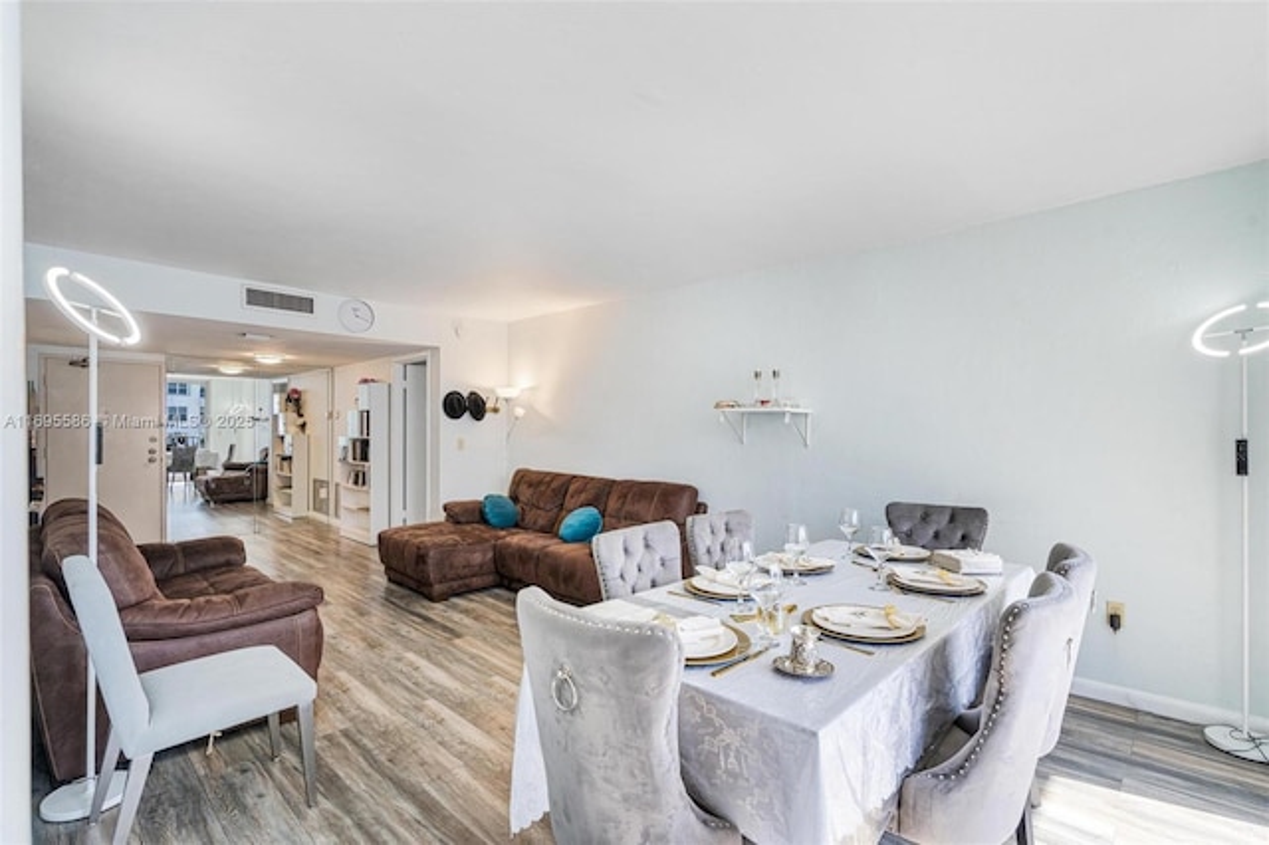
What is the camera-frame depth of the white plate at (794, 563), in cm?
246.1
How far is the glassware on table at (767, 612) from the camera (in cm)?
165.2
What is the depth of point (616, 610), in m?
1.919
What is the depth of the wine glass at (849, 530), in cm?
260.5
